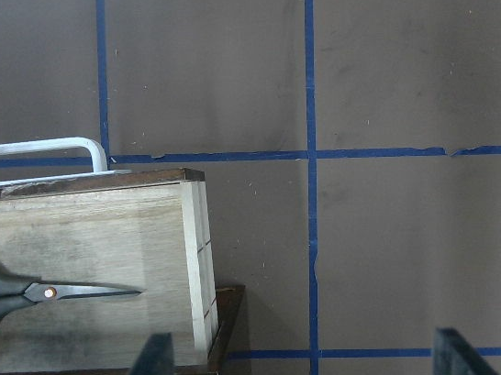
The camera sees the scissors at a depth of 38.4 cm.
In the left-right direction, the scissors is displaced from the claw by 25.4 cm left.
